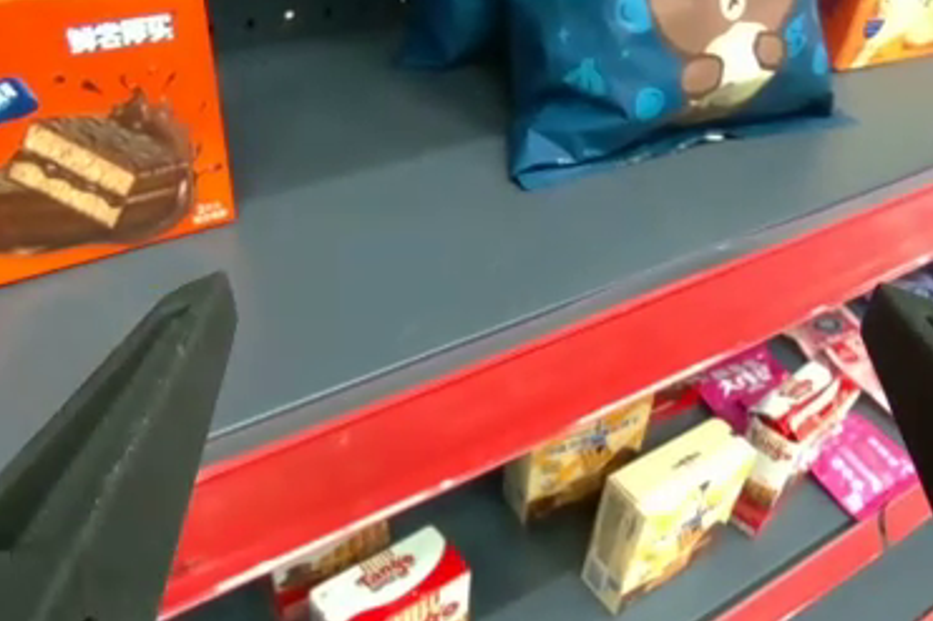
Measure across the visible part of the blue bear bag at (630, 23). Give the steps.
Real size ≈ 15.1 cm
Endpoints: (510, 34), (813, 8)
Size in the image = √((813 - 510)² + (34 - 8)²) = 304 px
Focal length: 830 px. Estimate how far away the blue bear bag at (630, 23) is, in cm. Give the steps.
Depth = focal length × real size / size in the image = 830 × 15.1 / 304 = 41.2 cm
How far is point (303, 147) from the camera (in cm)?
41.6
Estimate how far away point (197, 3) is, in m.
0.304
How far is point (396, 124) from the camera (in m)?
0.441
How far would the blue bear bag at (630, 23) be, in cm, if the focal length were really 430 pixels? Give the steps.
Depth = focal length × real size / size in the image = 430 × 15.1 / 304 = 21.4 cm
